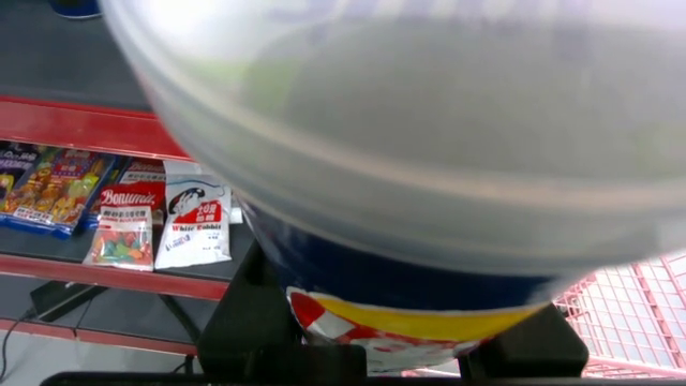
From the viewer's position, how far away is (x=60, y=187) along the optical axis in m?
0.688

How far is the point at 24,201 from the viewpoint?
0.669 meters

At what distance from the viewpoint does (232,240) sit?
0.668 m

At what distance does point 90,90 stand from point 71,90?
0.050 feet

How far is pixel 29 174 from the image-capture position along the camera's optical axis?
70.2cm

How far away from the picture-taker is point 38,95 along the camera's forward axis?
11.54 inches

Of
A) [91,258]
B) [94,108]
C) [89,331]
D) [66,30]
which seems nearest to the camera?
[94,108]

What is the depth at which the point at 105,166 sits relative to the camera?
28.41 inches

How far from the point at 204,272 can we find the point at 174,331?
434 mm

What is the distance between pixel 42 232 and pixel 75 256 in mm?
83

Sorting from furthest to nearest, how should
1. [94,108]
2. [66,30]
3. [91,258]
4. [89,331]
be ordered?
[89,331] > [91,258] > [66,30] > [94,108]

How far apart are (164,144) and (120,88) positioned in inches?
2.46

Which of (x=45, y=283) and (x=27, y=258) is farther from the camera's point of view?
(x=45, y=283)

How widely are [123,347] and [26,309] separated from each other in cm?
26.7

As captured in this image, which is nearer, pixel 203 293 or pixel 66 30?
pixel 66 30

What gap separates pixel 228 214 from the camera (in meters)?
0.663

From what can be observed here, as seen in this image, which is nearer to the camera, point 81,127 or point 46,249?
point 81,127

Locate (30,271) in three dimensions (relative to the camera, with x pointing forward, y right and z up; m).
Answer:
(0.660, -0.579, -0.148)

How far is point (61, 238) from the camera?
65.6cm

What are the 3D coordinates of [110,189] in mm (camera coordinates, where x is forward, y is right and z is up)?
(683, -445, 7)

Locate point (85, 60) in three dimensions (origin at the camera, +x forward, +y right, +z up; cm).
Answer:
(32.3, -23.4, 12.2)

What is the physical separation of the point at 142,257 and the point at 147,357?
51.6cm

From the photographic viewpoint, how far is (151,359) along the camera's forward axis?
3.215ft
